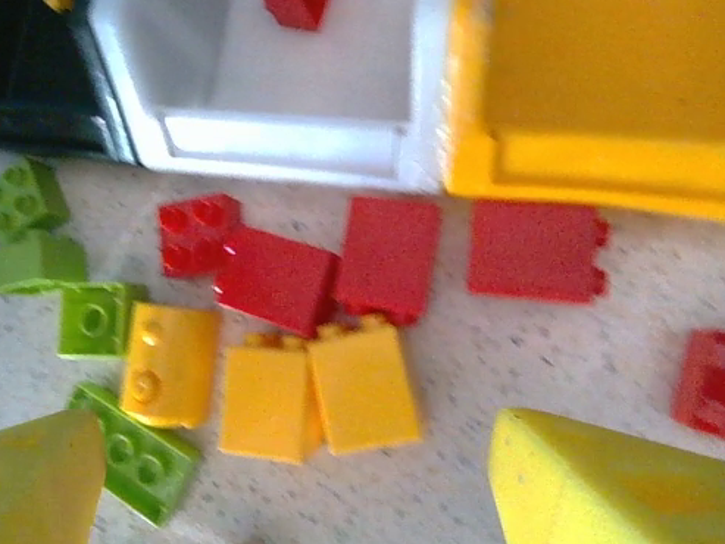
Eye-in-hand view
Question: Printing this photo line by line beginning at the top, would the green lego at (24, 199) start printing later than the green brick at (96, 309)?
Answer: No.

Question: Within the frame, could more equal-width items be lined up side by side to the right of the green lego at (24, 199) than to its left?
Answer: Yes.

Question: To put the green brick at (96, 309) at the image centre by turning the camera, should the camera turn right or left?
Answer: Left.

Question: If a scanner read this picture from top to bottom, which of the green lego at (24, 199) or the green brick at (96, 309) would get scanned first?
Answer: The green lego.

